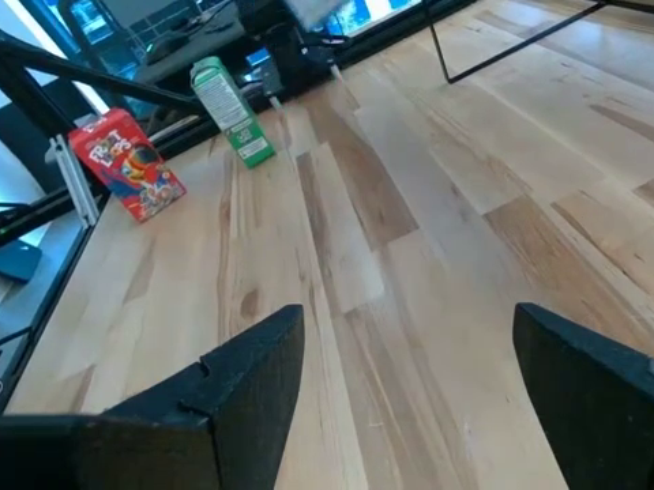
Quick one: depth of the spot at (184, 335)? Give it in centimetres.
~38.6 centimetres

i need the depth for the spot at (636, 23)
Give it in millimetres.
~422 millimetres

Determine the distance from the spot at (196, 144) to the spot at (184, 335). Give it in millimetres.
~446 millimetres

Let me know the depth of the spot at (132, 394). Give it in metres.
~0.363 metres

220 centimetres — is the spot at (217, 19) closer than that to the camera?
yes

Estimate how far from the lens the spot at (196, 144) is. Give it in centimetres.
~75.0 centimetres

